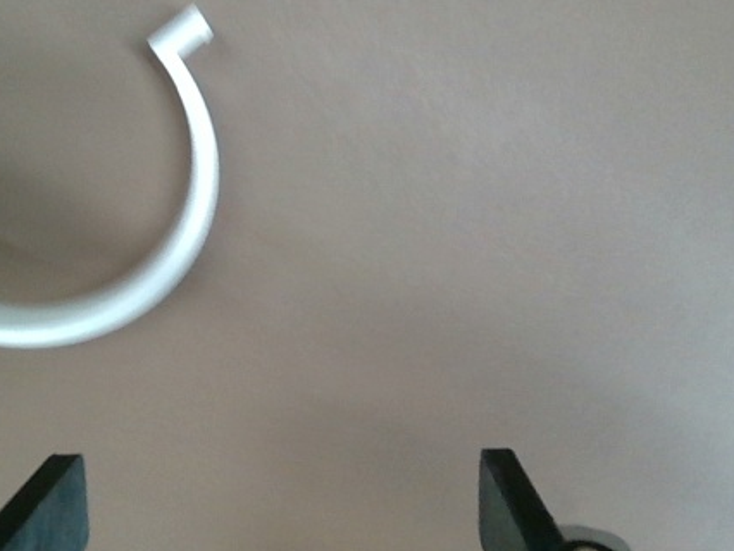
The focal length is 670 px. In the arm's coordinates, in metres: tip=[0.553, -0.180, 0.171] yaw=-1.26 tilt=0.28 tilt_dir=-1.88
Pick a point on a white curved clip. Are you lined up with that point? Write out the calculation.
White curved clip: at (121, 302)
Going straight down, the gripper lands at: (225, 259)
Gap right in the picture ~ -0.050 m
Gap up in the picture ~ -0.011 m
Picture right, in the arm's axes = (cos(yaw), sin(yaw)) = (cos(-1.26), sin(-1.26)) = (0.306, -0.952)
Picture up, in the arm's axes = (-sin(yaw), cos(yaw)) = (0.952, 0.306)
Move = gap right * picture right + gap up * picture up = -0.050 * (0.306, -0.952) + (-0.011) * (0.952, 0.306) = (-0.026, 0.044) m
New position = tip + move = (0.553, -0.180) + (-0.026, 0.044) = (0.527, -0.136) m
Length of the move = sqrt((-0.026)**2 + 0.044**2) = 0.051 m
Lined up (within 0.02 m)? 0.051 >= 0.02, so no
